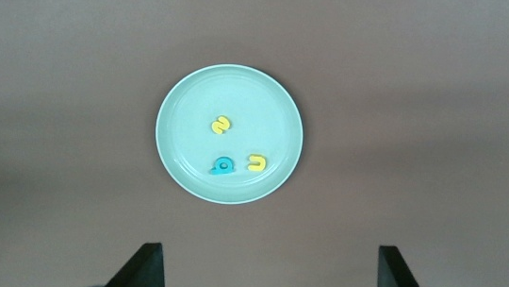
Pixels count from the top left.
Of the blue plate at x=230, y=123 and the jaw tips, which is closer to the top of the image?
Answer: the blue plate at x=230, y=123
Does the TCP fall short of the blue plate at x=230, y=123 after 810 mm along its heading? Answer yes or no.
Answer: no
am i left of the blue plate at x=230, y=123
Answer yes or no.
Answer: no
